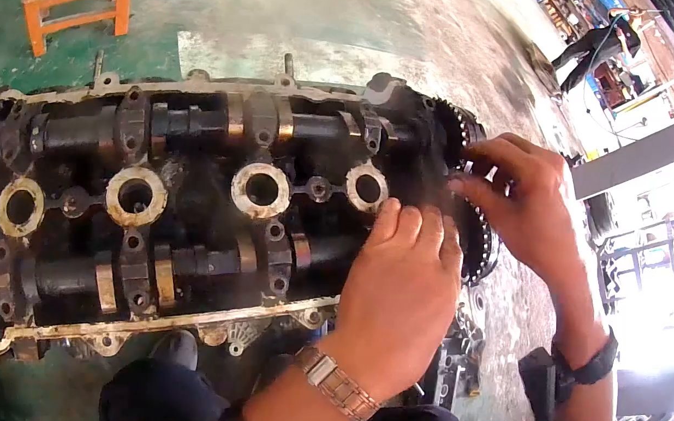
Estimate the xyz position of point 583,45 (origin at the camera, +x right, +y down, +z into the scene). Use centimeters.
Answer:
(239.4, -164.7, 228.4)

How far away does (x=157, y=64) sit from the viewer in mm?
764

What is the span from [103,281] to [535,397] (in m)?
0.34

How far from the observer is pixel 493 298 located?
1188 mm

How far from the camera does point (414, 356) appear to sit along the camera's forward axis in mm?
191

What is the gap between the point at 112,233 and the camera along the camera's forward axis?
0.616 ft

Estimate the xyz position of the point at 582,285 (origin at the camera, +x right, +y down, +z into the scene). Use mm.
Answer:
(192, 51, 204)

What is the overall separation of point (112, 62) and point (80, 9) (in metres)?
0.23

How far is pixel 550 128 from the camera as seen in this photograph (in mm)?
2089

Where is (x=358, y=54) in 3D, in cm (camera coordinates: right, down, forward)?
(9.2, -59.7, 117.9)

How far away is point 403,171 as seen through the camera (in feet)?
0.97

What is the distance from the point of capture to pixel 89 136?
170 mm

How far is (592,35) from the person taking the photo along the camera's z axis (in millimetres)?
2090

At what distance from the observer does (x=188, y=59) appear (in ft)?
2.62
